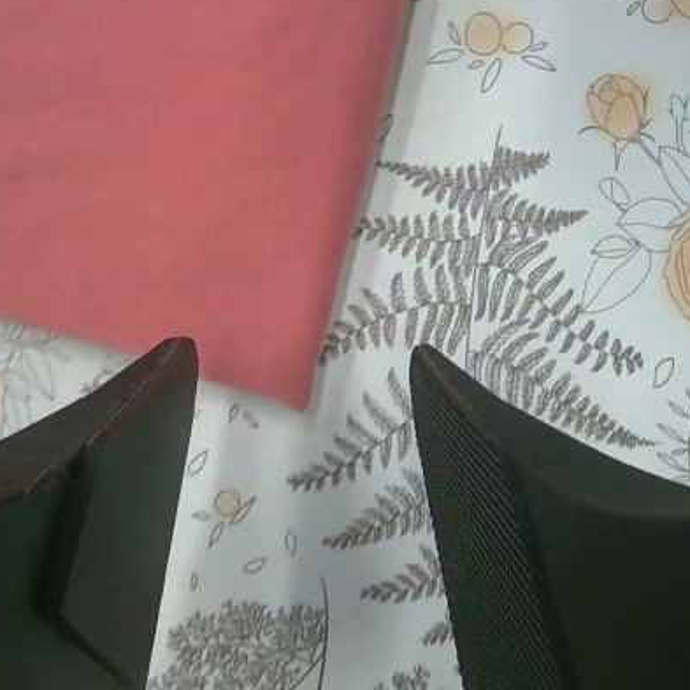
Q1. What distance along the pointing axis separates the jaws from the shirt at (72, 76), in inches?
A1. 2.9 inches.

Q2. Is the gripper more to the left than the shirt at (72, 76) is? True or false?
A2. False.

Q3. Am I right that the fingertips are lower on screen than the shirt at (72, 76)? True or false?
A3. True.

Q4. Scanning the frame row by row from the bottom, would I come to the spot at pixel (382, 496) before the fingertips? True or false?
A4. True.

